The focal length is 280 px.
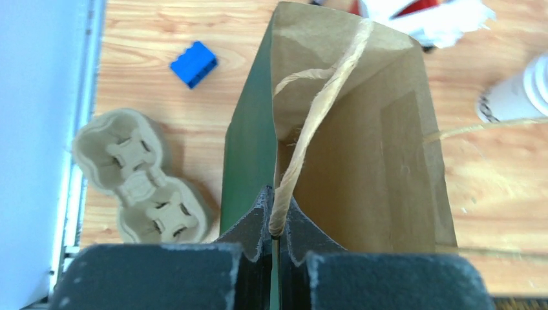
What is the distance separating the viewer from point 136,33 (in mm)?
467

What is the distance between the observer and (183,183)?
0.366 metres

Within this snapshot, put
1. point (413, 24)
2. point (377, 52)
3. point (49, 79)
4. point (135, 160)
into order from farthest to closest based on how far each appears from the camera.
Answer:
1. point (49, 79)
2. point (135, 160)
3. point (413, 24)
4. point (377, 52)

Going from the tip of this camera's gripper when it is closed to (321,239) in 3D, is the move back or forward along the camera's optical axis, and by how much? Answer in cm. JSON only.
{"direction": "back", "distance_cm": 7.0}

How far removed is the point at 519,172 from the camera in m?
0.484

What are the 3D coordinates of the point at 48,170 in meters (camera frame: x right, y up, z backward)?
(-0.369, -0.021, -0.441)

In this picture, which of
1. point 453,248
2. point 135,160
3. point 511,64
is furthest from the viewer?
point 511,64

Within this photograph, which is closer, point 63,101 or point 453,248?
point 453,248

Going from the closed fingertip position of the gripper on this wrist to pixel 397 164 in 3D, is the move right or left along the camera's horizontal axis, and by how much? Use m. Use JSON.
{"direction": "right", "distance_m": 0.100}

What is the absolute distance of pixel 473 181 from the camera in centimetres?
47.7

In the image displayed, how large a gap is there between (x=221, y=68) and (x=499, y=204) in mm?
529

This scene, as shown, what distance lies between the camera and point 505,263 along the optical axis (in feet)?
1.527

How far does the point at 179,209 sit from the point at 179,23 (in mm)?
314

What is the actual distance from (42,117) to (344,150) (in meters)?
0.455

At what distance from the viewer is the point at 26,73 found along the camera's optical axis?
39.3 centimetres

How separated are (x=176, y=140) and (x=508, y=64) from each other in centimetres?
60.6

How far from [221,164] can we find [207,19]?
0.253 m

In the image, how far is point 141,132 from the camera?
0.371 meters

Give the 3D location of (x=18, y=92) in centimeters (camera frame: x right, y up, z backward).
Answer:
(-36.1, 9.1, -38.3)

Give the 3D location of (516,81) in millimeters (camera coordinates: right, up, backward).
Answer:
(349, 113, -406)

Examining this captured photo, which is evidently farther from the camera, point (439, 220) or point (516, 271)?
point (516, 271)

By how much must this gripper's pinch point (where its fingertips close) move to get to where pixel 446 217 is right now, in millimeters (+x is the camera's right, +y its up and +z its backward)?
(123, -26, -52)

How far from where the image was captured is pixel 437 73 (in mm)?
495

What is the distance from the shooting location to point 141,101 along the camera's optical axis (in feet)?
1.493

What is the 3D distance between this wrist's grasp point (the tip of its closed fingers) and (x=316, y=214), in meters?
0.183

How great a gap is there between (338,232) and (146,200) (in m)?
0.251
